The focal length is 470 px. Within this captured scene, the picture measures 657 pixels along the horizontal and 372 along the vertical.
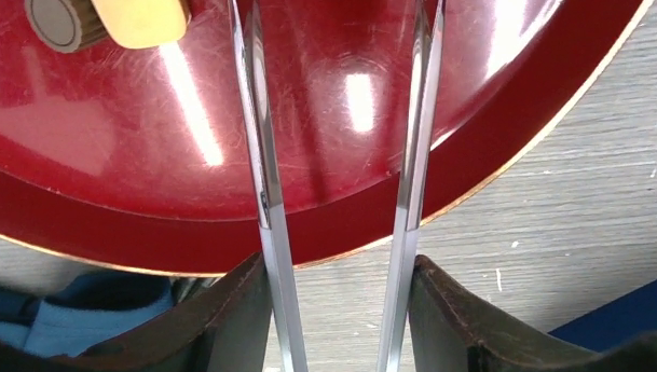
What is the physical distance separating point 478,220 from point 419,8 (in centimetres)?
10.0

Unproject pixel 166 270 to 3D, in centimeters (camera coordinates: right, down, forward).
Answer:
(-6.8, 3.6, 19.8)

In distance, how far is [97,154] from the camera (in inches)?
7.65

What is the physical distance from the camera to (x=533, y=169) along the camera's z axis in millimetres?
186

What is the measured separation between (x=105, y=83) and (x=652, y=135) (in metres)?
0.206

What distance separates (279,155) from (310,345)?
136 millimetres

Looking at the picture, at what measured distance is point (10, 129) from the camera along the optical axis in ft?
0.624

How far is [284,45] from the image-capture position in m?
0.161

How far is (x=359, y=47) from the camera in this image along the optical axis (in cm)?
15.9

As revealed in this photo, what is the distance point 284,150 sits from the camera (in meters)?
0.186

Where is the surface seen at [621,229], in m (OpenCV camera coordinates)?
(0.132, 0.019, 0.202)

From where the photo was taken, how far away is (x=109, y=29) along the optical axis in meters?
0.150

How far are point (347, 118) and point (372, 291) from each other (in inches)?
4.05

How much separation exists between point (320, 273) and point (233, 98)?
0.330ft

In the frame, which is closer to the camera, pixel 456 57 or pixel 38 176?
pixel 456 57

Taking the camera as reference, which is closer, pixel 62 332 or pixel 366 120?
pixel 366 120

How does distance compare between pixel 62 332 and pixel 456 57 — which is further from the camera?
pixel 62 332

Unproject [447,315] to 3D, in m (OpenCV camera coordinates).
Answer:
(0.023, 0.026, 0.090)

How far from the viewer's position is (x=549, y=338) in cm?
7.7

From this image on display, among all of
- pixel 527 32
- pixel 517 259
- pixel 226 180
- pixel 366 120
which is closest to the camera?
pixel 527 32

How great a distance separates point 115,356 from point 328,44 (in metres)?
0.121

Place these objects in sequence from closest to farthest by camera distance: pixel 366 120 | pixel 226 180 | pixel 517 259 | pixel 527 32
pixel 527 32
pixel 366 120
pixel 226 180
pixel 517 259

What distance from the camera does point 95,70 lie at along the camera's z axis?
0.565 ft
